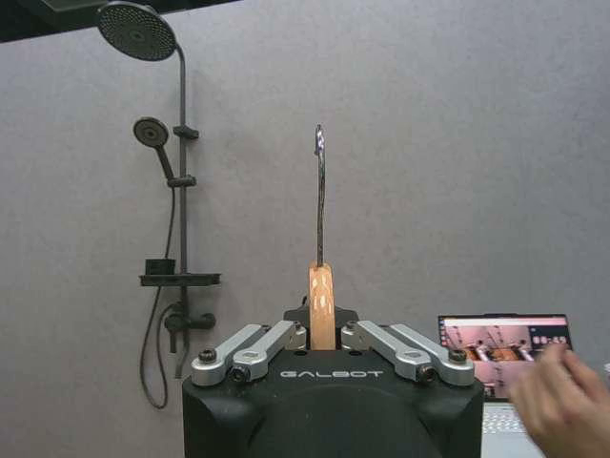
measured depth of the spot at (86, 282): 1.53 metres.
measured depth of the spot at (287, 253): 1.35 metres.
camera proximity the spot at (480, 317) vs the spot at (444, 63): The spot at (480, 317).
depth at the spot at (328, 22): 1.36 metres.
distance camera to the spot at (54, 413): 1.53 metres.
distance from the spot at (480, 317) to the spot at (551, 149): 0.59 metres.
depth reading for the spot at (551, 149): 1.18 metres.
